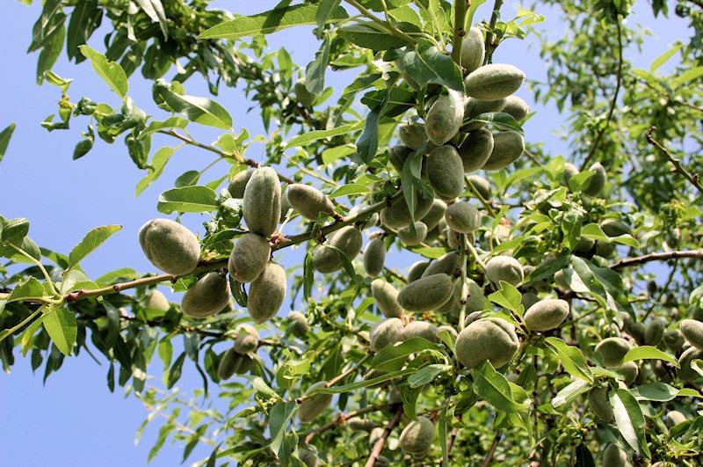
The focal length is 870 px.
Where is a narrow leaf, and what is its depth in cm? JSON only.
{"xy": [91, 243], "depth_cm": 49.0}
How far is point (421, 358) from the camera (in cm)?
50.0
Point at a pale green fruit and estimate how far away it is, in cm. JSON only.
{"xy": [262, 201], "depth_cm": 46.9}
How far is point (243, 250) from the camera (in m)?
0.455
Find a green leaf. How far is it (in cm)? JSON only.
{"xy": [365, 383], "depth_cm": 48.6}
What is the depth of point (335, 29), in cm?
46.3
